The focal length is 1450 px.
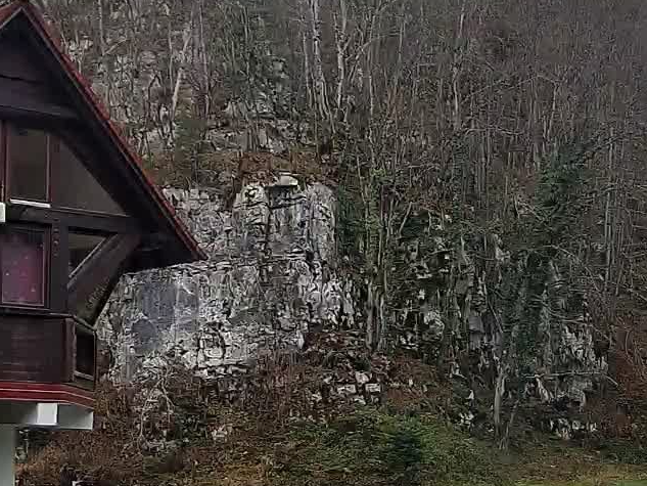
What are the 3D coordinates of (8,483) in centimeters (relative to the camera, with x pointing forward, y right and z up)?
(1998, -440, -336)

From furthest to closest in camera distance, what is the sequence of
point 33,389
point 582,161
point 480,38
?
point 480,38 > point 582,161 > point 33,389

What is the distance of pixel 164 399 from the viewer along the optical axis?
45801 mm

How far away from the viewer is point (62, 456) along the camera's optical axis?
4392cm

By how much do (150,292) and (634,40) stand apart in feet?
95.3

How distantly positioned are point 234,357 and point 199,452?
3978 millimetres

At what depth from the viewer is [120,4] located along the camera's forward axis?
6155cm

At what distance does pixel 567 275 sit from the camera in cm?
5456

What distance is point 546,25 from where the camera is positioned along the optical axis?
203ft

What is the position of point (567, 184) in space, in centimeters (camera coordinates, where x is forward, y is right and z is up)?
(5000, 813, 194)

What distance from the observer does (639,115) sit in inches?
2410

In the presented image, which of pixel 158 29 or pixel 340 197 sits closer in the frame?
pixel 340 197

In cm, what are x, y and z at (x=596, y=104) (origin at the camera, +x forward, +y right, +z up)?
(5867, 1062, 540)

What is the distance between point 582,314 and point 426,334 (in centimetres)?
697

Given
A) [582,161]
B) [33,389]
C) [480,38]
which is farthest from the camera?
[480,38]

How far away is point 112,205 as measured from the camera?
2062 centimetres

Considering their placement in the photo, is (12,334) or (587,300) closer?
(12,334)

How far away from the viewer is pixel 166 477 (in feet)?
144

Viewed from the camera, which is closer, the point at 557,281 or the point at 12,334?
the point at 12,334

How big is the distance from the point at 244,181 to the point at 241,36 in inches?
327

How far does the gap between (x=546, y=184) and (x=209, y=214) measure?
11455 millimetres

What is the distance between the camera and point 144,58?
58.7 m

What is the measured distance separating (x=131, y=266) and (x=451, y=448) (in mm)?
24959
